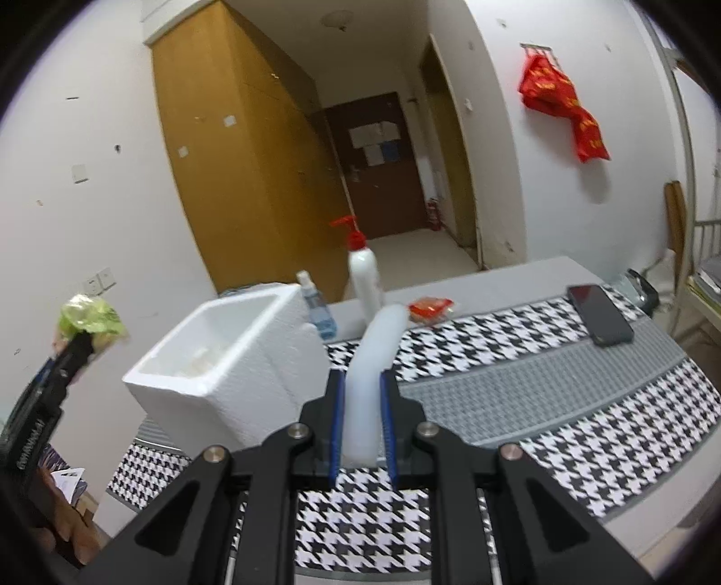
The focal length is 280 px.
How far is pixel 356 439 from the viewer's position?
10.6 cm

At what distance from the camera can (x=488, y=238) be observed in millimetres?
1861

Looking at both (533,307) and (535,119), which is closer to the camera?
(533,307)

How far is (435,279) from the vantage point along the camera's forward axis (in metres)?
2.35

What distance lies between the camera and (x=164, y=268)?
1203mm

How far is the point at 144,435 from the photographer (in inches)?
13.80

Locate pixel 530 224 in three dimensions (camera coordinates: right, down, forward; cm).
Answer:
(86.3, -41.7, 117.0)

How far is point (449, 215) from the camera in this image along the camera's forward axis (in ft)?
9.78

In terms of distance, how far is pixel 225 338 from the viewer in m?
0.35

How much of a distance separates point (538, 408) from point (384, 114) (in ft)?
12.94

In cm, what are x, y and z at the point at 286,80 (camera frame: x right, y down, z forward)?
(-66.7, -203.4, 179.6)

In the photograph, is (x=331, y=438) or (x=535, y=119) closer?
(x=331, y=438)

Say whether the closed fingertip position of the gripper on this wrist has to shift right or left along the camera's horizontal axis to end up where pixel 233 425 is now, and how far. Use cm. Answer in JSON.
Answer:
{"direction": "left", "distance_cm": 10.0}

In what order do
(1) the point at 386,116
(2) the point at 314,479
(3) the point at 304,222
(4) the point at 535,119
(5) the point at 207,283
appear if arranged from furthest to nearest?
(1) the point at 386,116 > (3) the point at 304,222 > (5) the point at 207,283 > (4) the point at 535,119 > (2) the point at 314,479

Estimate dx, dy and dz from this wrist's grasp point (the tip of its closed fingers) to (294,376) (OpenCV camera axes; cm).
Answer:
(-6.8, 3.5, 13.7)

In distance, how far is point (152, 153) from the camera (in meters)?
1.08

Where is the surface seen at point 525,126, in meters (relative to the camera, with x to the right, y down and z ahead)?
(0.785, -0.859, 0.936)

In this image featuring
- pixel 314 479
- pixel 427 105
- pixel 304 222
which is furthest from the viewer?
pixel 427 105

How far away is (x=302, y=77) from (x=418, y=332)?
337.9 centimetres

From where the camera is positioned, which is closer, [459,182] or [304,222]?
[304,222]

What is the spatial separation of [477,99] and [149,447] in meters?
1.98

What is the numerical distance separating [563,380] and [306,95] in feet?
11.01

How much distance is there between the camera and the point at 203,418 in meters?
0.19

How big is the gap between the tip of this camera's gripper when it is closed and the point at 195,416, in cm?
16.4

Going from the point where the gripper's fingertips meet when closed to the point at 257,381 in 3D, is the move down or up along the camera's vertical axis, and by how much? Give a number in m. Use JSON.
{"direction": "down", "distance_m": 0.026}

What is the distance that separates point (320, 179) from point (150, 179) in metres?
1.65

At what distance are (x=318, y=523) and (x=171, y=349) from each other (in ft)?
0.84
